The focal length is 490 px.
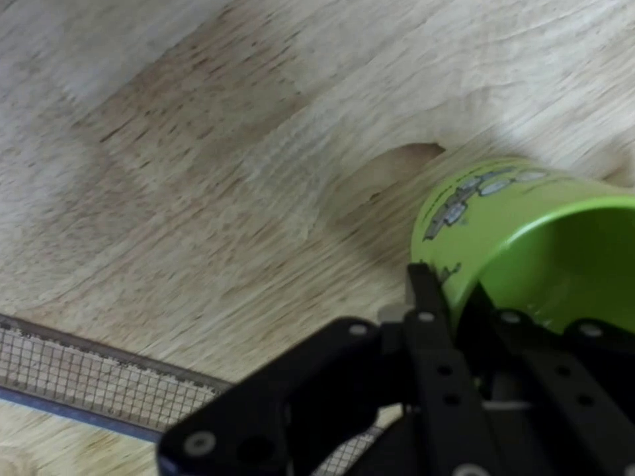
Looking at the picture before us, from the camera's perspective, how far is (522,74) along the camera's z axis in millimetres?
202

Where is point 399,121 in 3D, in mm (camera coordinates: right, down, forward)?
(36, -51, 212)

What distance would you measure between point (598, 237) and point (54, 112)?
24.0 centimetres

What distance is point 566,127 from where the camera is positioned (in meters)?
0.206

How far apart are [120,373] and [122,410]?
2.2cm

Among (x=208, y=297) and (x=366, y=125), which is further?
(x=208, y=297)

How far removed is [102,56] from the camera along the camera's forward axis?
0.216m

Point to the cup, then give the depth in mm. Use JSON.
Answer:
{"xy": [624, 277], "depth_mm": 180}

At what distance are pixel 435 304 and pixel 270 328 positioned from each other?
12.9 cm

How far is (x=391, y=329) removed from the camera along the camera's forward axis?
0.130 m

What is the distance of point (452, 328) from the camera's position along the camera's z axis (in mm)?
132

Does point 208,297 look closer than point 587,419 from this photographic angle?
No

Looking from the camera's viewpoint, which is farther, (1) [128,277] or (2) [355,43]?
(1) [128,277]

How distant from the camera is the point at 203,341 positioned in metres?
0.252

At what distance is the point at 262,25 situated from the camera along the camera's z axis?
20.6 centimetres

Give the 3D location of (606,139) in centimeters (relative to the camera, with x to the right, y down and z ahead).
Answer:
(12.8, -4.4, 20.6)

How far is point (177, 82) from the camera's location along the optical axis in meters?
0.216
